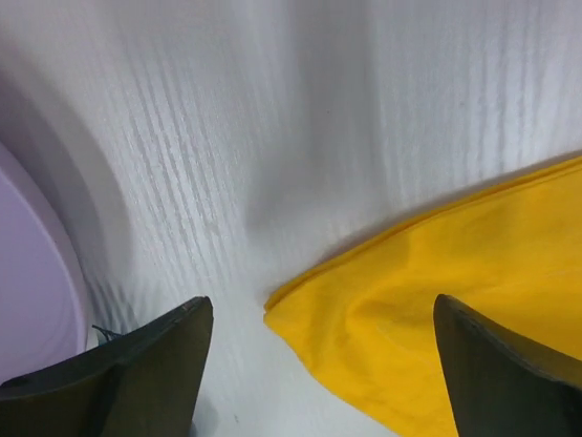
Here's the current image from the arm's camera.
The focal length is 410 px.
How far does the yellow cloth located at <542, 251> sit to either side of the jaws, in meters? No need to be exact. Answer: Right: 0.09 meters.
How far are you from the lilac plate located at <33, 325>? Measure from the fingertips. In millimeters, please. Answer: 149 millimeters.
